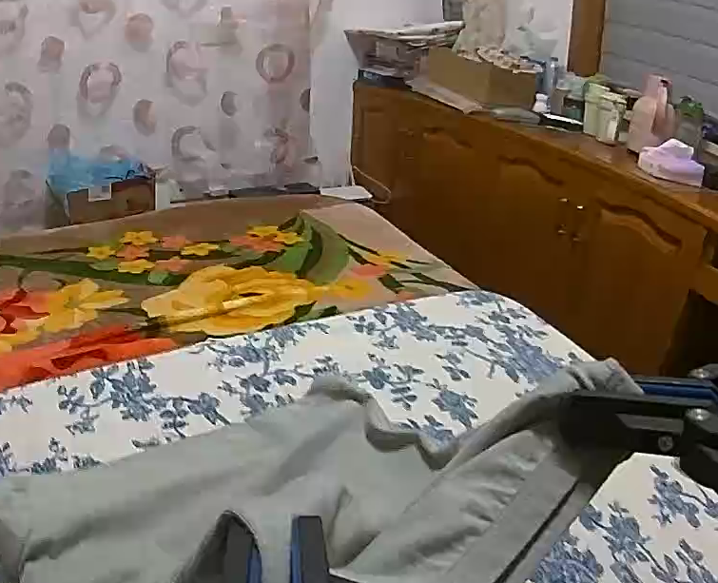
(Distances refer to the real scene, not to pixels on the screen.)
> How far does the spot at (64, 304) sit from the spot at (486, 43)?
Around 167.5 cm.
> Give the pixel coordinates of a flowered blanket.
(122, 305)
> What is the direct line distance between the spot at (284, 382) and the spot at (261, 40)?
Around 185.8 cm.
